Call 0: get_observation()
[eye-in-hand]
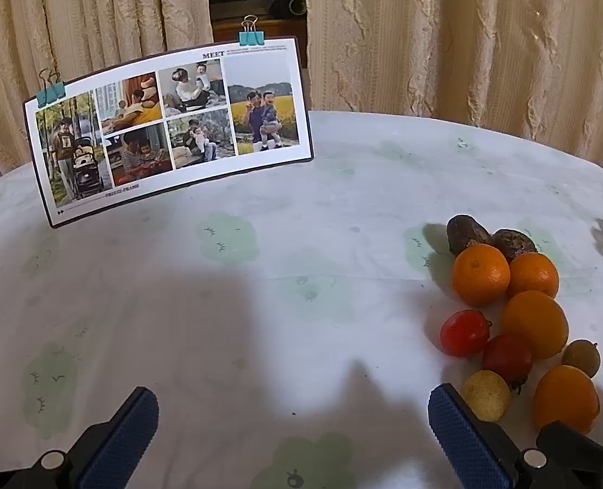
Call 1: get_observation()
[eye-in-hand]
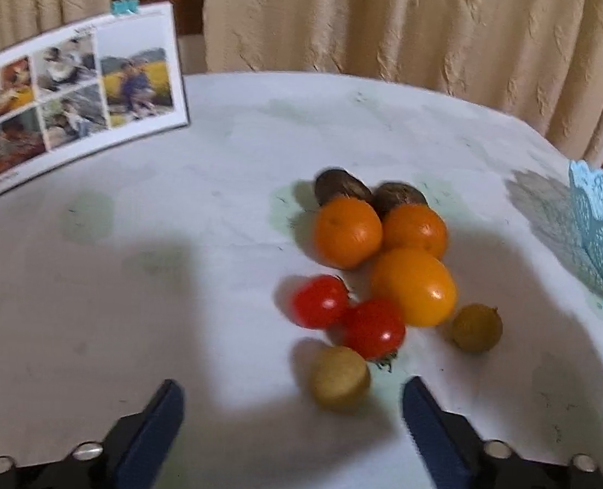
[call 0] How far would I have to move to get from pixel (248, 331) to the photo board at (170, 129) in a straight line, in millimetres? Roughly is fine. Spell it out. two hundred thirty millimetres
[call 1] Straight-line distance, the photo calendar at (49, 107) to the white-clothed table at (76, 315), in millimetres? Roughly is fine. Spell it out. two hundred twenty-seven millimetres
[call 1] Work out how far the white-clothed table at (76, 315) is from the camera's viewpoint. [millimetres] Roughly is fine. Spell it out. one hundred fifty millimetres
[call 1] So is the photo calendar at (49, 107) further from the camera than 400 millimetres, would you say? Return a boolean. false
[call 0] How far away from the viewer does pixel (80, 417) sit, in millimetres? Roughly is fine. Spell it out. one hundred thirty-three millimetres
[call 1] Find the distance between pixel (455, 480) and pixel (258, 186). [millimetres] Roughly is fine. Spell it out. two hundred twenty-one millimetres
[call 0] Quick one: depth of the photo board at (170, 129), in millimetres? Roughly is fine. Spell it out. three hundred seven millimetres
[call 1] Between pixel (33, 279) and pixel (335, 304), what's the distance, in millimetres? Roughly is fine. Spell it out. one hundred eighty-six millimetres
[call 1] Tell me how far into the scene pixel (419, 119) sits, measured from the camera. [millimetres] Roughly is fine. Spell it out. three hundred ninety-eight millimetres
